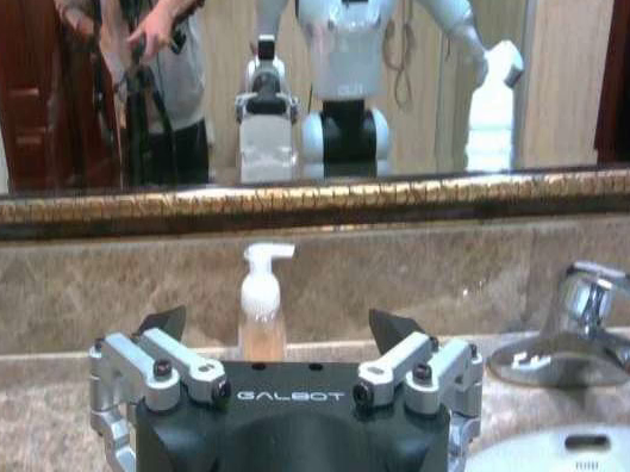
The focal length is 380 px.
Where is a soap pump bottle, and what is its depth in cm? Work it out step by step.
Pixel: (262, 322)
Opposite edges: (241, 300), (280, 304)
Size in pixels = √((280 - 241)² + (304 - 300)²) = 39 px
Physical size ≈ 3.3 cm
Distance = focal length × physical size / size in pixels = 380 × 3.3 / 39 = 32.2 cm
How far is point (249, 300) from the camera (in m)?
0.33
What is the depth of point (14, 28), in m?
1.34
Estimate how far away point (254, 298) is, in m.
0.32
